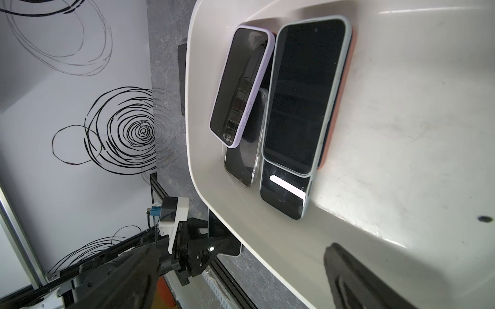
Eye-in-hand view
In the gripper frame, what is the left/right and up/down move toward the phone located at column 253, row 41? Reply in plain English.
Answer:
It needs 0.4 inches to the right and 4.3 inches up.
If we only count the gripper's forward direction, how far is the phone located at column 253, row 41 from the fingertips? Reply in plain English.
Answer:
Something like 7.7 inches.
